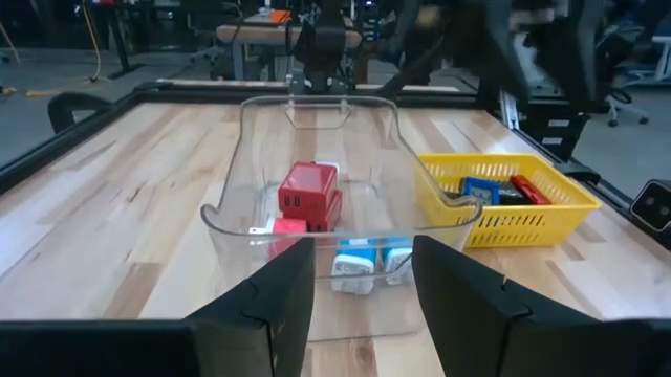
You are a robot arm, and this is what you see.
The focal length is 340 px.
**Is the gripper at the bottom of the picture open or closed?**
It's open

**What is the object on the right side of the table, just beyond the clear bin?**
A yellow plastic basket

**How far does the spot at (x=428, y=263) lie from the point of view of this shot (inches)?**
Approx. 3.6 inches

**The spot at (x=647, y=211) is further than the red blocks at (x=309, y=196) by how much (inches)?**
Approx. 2.1 inches

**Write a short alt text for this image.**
A robot gripper faces a clear container of small colorful items on a wooden table, with another container beside it.

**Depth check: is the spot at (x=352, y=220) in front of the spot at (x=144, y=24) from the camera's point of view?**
Yep

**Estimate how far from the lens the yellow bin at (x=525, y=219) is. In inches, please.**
Approx. 12.5 inches

